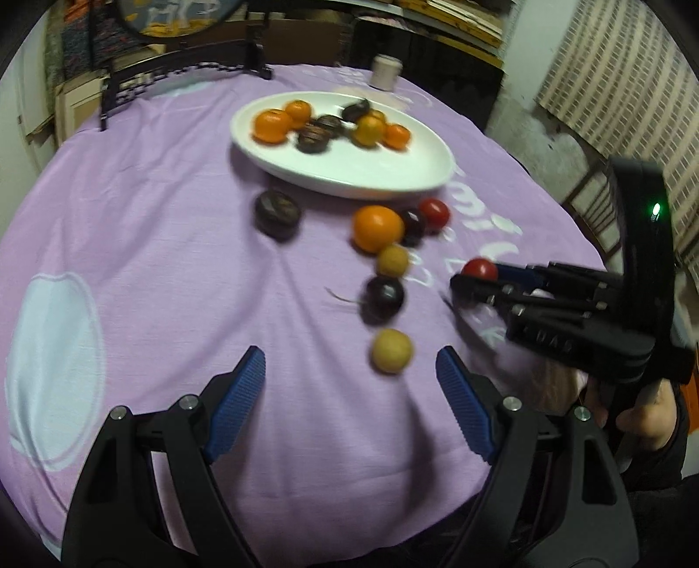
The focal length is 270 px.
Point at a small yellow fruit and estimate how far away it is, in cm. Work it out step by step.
Pixel: (392, 351)
Endpoints: (381, 372), (401, 332)
Apparent span = √((401 - 381)² + (372 - 332)²) = 45 px
Real span ≈ 2.5 cm
Distance from the camera = focal length × real span / apparent span = 270 × 2.5 / 45 = 15.0 cm
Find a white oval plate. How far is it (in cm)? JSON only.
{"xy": [372, 167], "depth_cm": 27.0}
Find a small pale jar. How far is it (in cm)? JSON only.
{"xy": [386, 72], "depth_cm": 48.7}
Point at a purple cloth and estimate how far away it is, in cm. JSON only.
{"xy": [175, 261], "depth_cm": 15.9}
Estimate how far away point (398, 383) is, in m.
0.148
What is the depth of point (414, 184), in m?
0.267
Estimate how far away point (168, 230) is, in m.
0.173
